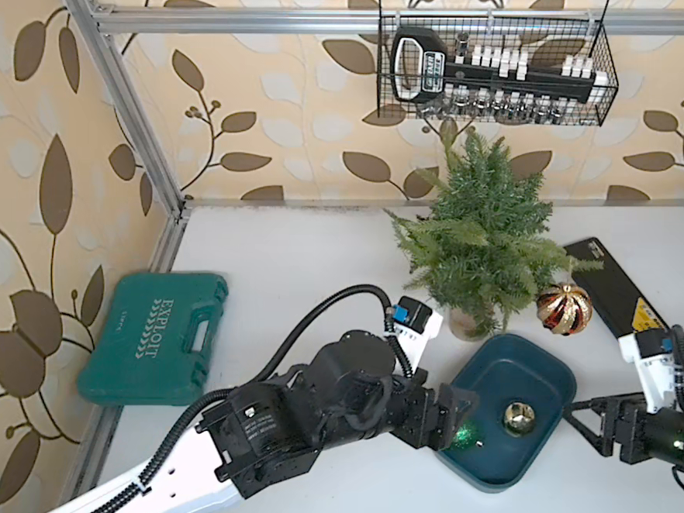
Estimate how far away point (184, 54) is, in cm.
101.2
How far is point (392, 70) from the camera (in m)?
0.870
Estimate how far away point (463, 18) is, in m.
0.920
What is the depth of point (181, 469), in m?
0.457
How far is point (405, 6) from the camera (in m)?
0.931
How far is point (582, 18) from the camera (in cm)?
92.1
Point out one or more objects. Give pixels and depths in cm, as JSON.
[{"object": "black socket tool set", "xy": [428, 67], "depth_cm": 85.9}]
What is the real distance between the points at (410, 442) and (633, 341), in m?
0.281
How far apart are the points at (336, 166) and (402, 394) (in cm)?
73.2
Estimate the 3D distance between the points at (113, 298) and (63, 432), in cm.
24.0
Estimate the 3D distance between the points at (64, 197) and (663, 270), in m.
1.075
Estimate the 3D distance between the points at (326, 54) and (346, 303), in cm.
54.9
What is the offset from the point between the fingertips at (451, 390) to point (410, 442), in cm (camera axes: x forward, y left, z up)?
-9.1, 4.9, -3.3
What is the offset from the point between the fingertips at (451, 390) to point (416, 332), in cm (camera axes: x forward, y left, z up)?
-8.6, 4.3, 7.9
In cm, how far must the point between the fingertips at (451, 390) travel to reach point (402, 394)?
13.0
